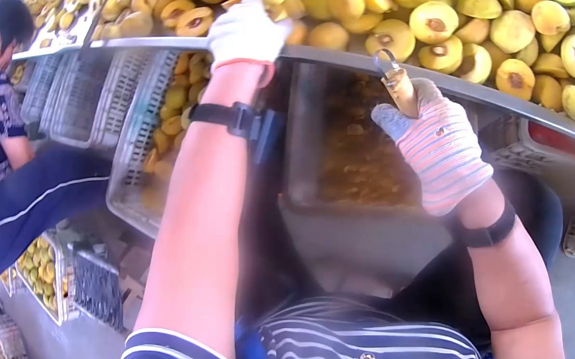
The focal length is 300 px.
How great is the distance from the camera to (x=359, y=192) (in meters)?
0.74

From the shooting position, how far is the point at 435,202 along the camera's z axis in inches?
10.14

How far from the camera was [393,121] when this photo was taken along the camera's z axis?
0.904 feet

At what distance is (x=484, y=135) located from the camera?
0.70m

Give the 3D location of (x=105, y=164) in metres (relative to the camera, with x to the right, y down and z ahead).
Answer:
(-0.487, -0.036, 0.678)

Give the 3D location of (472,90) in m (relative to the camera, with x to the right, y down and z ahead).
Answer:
(0.239, -0.117, 0.318)

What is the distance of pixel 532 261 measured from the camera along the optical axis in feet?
0.72

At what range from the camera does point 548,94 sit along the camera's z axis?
291mm

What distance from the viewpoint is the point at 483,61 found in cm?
31.3

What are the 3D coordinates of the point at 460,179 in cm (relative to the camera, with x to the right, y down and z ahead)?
(15.7, 0.1, 23.7)

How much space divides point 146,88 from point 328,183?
0.56m

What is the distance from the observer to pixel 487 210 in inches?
9.26

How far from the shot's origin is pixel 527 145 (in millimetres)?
460
